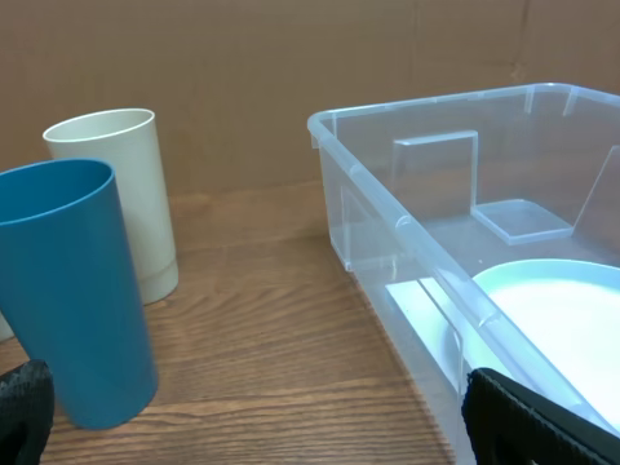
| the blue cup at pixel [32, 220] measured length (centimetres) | 17.8 |
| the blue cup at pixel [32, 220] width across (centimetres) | 7.6 |
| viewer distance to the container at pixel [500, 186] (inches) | 18.4 |
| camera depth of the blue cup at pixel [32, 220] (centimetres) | 19.9 |
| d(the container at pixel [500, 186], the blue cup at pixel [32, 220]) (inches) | 18.3 |
